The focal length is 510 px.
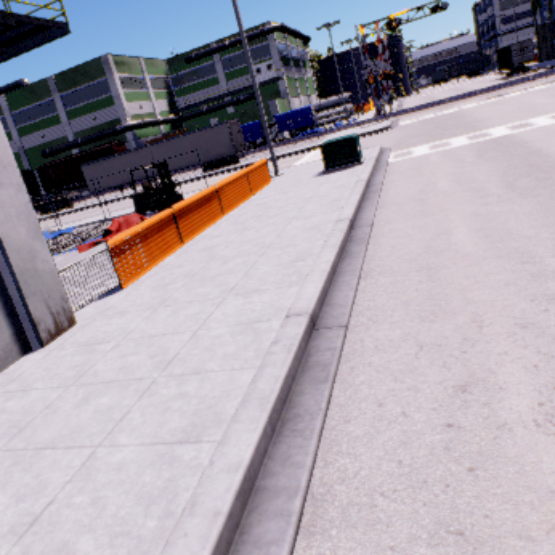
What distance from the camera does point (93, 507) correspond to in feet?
12.4

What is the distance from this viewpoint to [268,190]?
64.5 feet

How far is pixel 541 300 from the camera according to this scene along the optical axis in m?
5.95

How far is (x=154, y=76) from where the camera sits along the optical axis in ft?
225

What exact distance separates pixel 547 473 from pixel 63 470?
3.74m

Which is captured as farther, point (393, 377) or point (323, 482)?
point (393, 377)

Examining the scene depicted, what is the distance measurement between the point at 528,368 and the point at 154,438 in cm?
336

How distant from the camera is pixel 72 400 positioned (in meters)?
5.70

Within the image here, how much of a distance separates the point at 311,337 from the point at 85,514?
3.31 meters

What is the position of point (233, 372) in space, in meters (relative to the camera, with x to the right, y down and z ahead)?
(-0.49, 1.01, 5.41)

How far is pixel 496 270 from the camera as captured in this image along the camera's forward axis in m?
7.11

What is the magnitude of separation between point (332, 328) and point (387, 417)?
6.53 feet

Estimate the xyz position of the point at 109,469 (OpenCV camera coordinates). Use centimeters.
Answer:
(-143, 161, 422)

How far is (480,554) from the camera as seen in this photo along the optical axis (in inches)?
121

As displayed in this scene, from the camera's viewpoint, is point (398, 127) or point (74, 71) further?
point (74, 71)

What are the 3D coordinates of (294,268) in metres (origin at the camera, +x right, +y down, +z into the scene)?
(0.24, -0.15, 8.58)

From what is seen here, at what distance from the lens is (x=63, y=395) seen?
589cm

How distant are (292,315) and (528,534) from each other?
3753 millimetres

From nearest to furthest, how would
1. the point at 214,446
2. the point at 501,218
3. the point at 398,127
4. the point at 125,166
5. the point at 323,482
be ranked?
1. the point at 323,482
2. the point at 214,446
3. the point at 501,218
4. the point at 398,127
5. the point at 125,166

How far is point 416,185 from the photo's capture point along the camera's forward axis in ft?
46.8

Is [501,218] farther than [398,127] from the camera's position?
No

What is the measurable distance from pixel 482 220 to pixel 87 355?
278 inches

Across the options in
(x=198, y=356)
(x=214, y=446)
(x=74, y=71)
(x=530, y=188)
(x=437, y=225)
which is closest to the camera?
(x=214, y=446)
